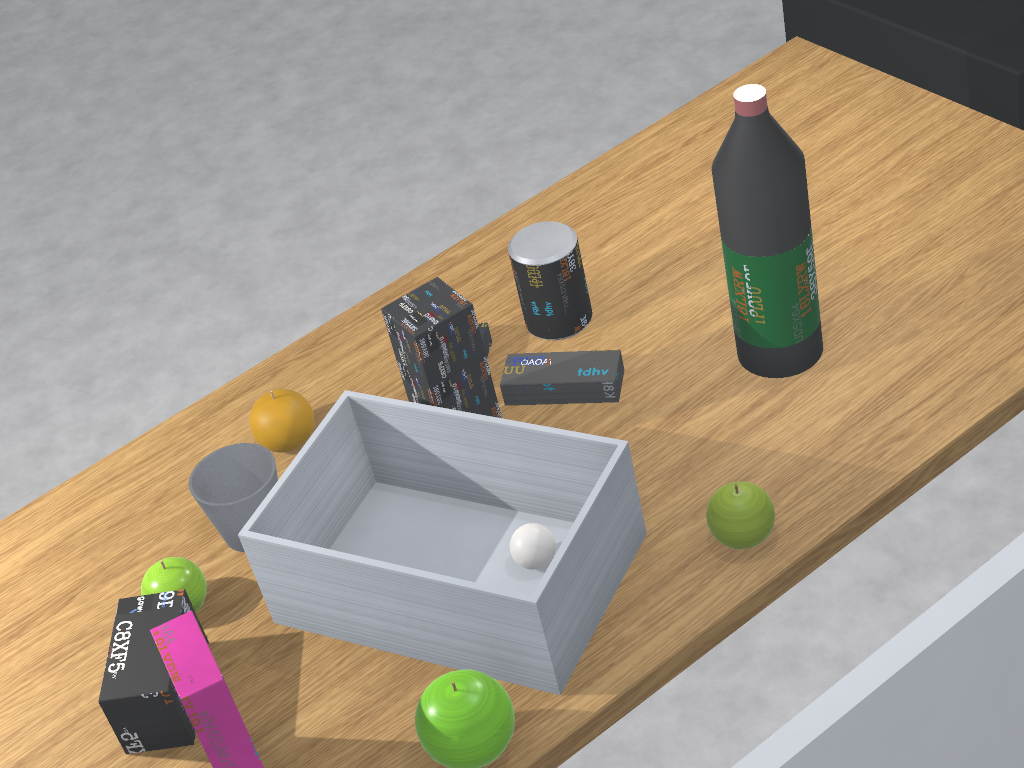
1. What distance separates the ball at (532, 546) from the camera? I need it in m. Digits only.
1.63
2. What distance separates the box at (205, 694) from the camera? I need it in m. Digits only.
1.41
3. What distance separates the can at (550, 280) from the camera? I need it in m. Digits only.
1.86
